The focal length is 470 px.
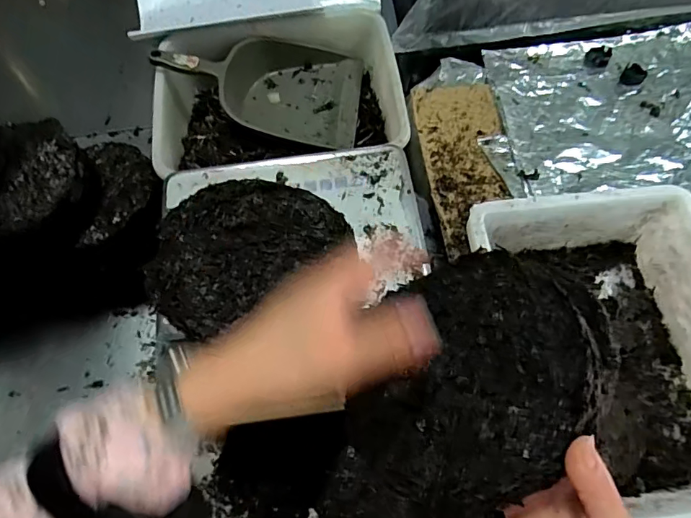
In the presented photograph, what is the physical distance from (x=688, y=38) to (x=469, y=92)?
422 millimetres

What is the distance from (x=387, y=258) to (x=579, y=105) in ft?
1.645

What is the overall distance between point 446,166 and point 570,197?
220 mm

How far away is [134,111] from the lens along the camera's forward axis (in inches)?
42.61

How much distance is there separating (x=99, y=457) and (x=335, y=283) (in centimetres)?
16.6

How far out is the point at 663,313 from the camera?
2.042 ft

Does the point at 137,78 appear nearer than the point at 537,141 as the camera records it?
No

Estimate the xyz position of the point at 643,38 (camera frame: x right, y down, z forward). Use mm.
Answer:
(552, -407, 875)

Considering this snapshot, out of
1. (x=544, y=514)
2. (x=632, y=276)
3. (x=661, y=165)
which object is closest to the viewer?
(x=544, y=514)

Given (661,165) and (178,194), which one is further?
(661,165)

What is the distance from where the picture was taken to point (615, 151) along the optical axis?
0.769m

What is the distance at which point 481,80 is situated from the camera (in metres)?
0.839

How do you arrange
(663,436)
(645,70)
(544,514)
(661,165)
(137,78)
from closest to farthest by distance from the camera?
(544,514) → (663,436) → (661,165) → (645,70) → (137,78)

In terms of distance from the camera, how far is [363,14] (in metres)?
0.842

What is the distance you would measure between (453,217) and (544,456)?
0.459 m

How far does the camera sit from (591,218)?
2.020ft

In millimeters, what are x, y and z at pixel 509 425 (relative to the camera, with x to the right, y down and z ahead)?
(109, 111, 315)

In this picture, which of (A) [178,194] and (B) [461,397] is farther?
(A) [178,194]

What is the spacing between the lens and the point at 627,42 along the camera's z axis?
87.3 cm

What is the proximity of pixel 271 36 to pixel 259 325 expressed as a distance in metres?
0.718

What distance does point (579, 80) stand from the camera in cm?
84.5

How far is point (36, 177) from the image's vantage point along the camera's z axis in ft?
2.262

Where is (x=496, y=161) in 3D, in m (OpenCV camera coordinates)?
(0.242, -0.157, 0.758)
